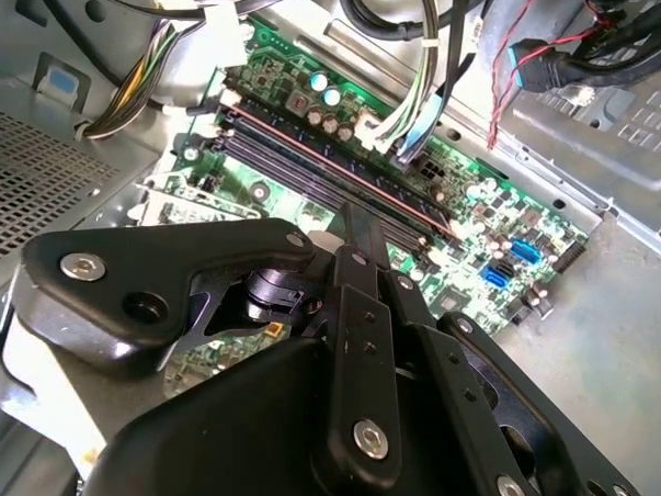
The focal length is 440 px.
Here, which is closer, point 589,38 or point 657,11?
point 657,11

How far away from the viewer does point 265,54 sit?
22.2 cm

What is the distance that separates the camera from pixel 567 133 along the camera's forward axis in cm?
18.4

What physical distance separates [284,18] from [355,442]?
8.53 inches

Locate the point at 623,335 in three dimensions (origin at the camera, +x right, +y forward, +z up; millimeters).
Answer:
(159, 231, -47)

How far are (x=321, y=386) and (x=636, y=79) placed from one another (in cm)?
16.0

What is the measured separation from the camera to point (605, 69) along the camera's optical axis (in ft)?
0.534

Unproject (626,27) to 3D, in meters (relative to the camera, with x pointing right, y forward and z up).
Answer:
(0.118, 0.170, 0.088)

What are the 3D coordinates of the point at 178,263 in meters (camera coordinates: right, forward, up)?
(-0.029, 0.083, -0.003)

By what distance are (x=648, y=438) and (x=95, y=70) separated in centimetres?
33.2

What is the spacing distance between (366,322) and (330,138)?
0.548 ft

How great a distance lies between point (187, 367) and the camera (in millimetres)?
324

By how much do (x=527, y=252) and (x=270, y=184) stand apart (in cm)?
16.7

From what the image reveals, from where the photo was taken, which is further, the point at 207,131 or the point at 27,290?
the point at 207,131

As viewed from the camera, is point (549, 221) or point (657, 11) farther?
point (549, 221)

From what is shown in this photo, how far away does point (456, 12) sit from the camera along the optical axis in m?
0.182

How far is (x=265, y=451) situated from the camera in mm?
61

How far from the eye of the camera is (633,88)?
0.157 metres

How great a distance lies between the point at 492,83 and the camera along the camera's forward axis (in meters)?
0.237

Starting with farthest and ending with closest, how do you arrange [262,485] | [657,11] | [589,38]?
[589,38]
[657,11]
[262,485]

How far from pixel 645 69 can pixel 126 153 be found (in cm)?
23.8

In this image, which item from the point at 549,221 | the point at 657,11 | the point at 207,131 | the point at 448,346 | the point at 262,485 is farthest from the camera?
the point at 549,221

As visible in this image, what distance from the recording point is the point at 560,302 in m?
0.277
